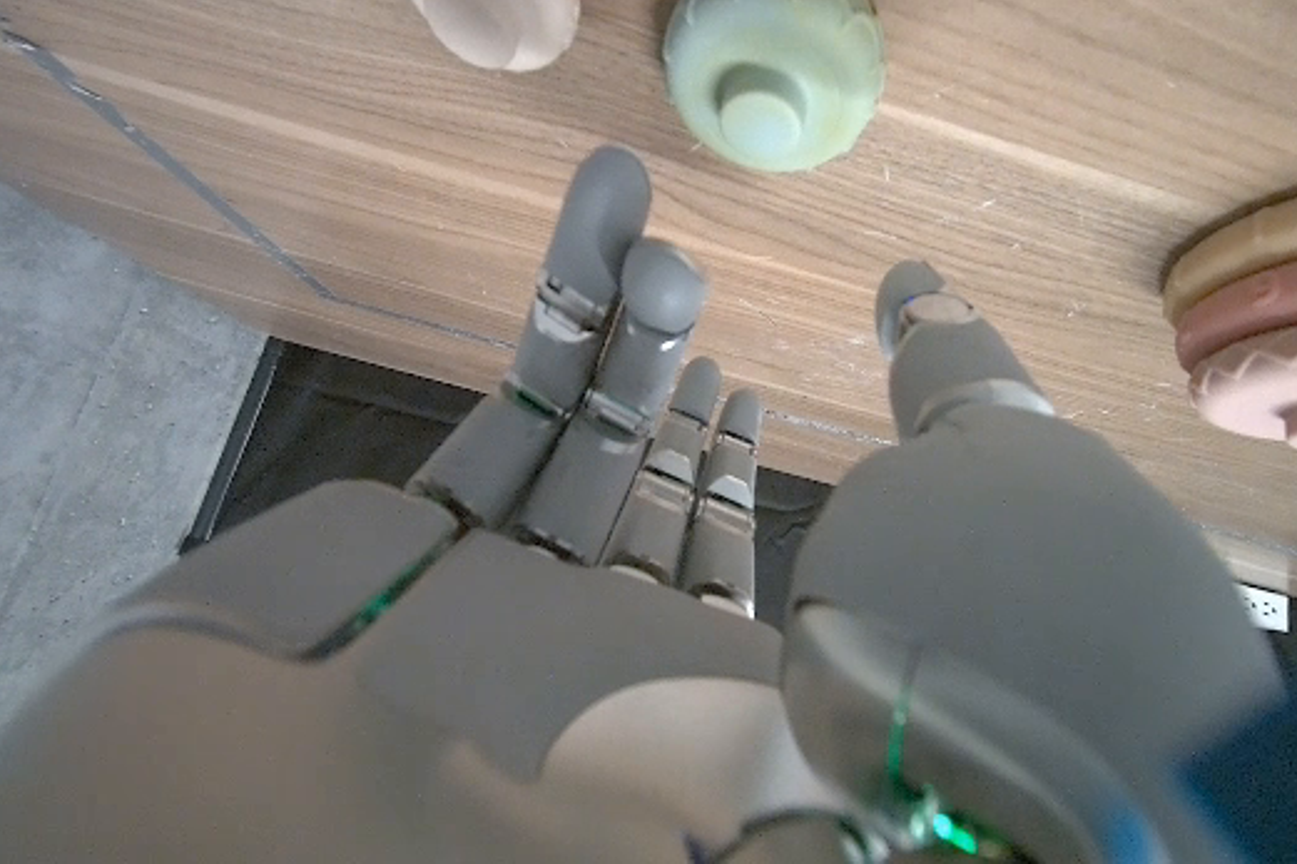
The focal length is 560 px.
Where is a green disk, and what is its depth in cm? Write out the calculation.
Location: (777, 61)
Edge pixels: (665, 70), (884, 70)
Size in the image = 884 - 665 = 219 px
Physical size ≈ 6.1 cm
Depth = focal length * physical size / size in the image = 560 * 6.1 / 219 = 15.6 cm
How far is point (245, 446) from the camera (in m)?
0.744
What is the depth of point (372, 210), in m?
0.333
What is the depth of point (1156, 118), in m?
0.160
